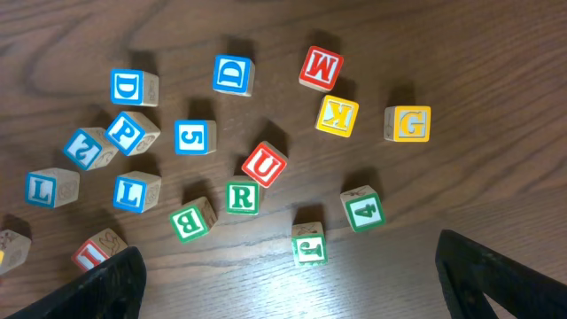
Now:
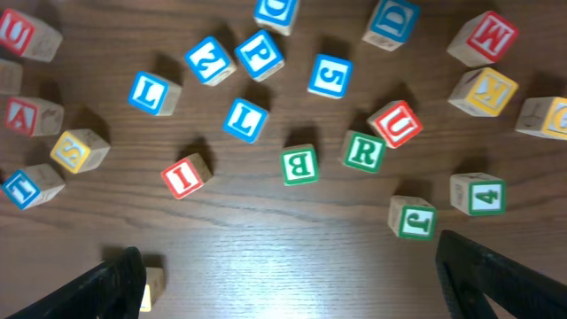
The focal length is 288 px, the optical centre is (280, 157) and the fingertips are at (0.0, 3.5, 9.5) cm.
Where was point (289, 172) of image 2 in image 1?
[181, 231]
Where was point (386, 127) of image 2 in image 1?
[253, 170]
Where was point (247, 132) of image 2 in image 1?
[135, 204]
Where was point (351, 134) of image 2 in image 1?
[227, 183]
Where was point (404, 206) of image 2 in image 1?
[294, 237]
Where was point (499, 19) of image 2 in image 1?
[322, 51]
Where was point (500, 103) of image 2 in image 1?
[349, 124]
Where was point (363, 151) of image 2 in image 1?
[240, 197]
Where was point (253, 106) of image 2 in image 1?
[134, 180]
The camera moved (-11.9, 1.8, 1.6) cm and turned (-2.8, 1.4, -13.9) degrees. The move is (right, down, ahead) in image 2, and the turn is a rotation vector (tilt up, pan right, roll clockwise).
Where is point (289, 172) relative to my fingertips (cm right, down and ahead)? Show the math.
Match in image 1: (181, 231)
Lens distortion: small
Without the rotation = (181, 231) rotated by (2.8, -1.4, 13.9) degrees = (161, 190)
Shift in x = 161 − 289 = -128 px
Pixels from centre = 161 − 280 = -119 px
Depth = (focal length × move right − pixels from centre × move ahead) / shift = (288 × (-11.9) − (-119) × 1.6) / (-128) = (-3427.2 − (-190.4)) / (-128) = -3236.8 / (-128) = 25.3 cm
Right of the camera = (x − centre x) × depth / focal length = (289 − 280) × 25.3 / 288 = 0.8 cm
Down from the camera = (y − centre y) × depth / focal length = (172 − 157) × 25.3 / 288 = 1.3 cm
Offset = (right, down, depth) − fingertips = (0.8, 1.3, 25.3) − (0.0, 3.5, 9.5) = (0.8, -2.2, 15.8) cm
Between the fingers? no
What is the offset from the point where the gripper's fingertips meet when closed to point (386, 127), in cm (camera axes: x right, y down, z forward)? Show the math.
Match in image 1: (253, 170)
Lens distortion: small
Without the rotation = (253, 170) rotated by (2.8, -1.4, 13.9) degrees = (245, 148)
Shift in x = 245 − 386 = -141 px
Pixels from centre = 245 − 280 = -35 px
Depth = (focal length × move right − pixels from centre × move ahead) / shift = (288 × (-11.9) − (-35) × 1.6) / (-141) = (-3427.2 − (-56)) / (-141) = -3371.2 / (-141) = 23.9 cm
Right of the camera ≈ 8.9 cm
Down from the camera ≈ -2.6 cm
Offset = (right, down, depth) − fingertips = (8.9, -2.6, 23.9) − (0.0, 3.5, 9.5) = (8.9, -6.1, 14.4) cm
Between the fingers? no
